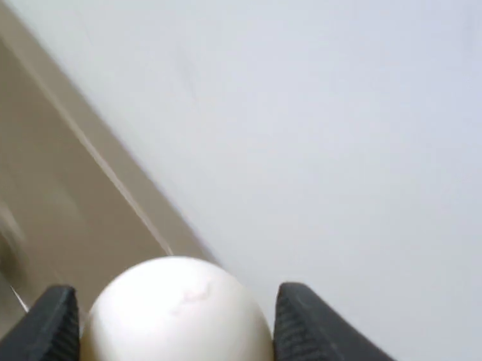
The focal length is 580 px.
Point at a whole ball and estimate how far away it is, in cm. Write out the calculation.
Pixel: (177, 341)
Edges: (84, 327), (268, 327)
Apparent span = 268 - 84 = 184 px
Real span ≈ 3.7 cm
Depth = focal length * real span / apparent span = 580 * 3.7 / 184 = 11.7 cm
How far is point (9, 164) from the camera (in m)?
0.292
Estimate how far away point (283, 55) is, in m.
0.187
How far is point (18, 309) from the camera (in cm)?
28.4
